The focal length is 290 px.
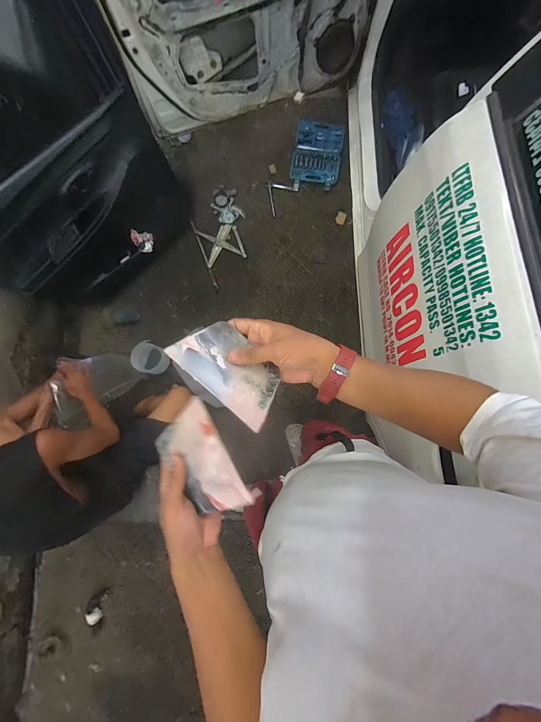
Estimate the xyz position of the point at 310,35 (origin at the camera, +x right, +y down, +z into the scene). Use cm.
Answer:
(16.6, -134.6, 118.0)

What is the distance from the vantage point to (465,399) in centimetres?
33.1

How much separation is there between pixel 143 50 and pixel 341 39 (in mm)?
820

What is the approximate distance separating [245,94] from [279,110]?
480 mm

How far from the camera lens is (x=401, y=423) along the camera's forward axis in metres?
0.380

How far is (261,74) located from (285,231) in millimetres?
656

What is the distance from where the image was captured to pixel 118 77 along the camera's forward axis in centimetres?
126.0

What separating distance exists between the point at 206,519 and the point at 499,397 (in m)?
0.394

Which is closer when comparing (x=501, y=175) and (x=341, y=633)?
(x=341, y=633)

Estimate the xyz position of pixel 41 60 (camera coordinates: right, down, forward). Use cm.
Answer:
(-79.5, -104.1, 98.9)

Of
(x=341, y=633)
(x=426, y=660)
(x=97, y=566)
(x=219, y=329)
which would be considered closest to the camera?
(x=426, y=660)

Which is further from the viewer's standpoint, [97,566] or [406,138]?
[97,566]

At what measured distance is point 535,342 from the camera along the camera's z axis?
474 mm

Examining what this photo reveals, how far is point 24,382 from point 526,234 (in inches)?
79.25

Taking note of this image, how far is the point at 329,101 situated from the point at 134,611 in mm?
2819

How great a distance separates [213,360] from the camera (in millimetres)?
361

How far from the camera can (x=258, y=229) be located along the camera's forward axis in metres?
1.628

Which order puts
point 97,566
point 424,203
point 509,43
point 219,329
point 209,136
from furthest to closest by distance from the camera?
1. point 209,136
2. point 97,566
3. point 509,43
4. point 424,203
5. point 219,329

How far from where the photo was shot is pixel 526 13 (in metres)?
0.918

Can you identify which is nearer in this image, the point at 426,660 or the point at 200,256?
the point at 426,660

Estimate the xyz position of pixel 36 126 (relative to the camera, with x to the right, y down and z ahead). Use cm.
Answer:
(-87.8, -88.1, 107.2)

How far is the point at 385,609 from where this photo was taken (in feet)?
0.704

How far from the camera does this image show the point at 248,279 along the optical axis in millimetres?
1591
